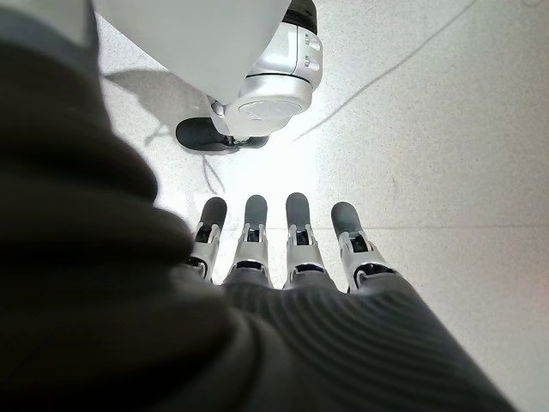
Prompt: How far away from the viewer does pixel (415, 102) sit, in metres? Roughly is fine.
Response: About 0.53 m from the camera.

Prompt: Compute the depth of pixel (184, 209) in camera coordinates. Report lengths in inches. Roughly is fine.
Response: Its depth is about 20 in.

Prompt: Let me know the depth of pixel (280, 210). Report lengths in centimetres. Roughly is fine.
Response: 53 cm, roughly.

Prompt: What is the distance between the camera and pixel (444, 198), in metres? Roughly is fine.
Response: 0.57 m from the camera.

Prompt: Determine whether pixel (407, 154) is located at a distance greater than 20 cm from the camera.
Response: yep

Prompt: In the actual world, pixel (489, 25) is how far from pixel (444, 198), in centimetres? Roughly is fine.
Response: Around 37 cm.

